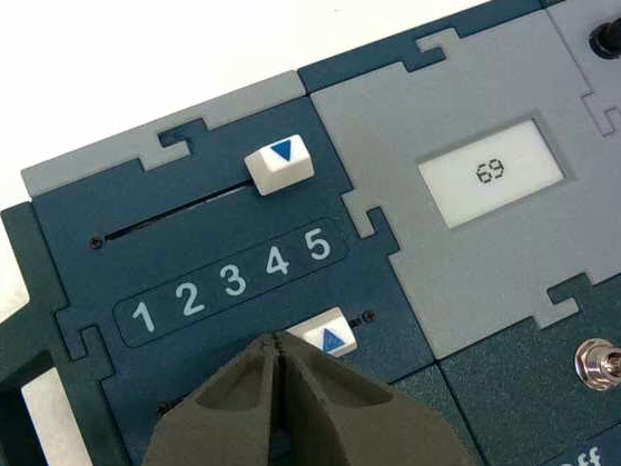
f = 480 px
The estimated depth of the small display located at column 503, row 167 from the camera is 17 cm.
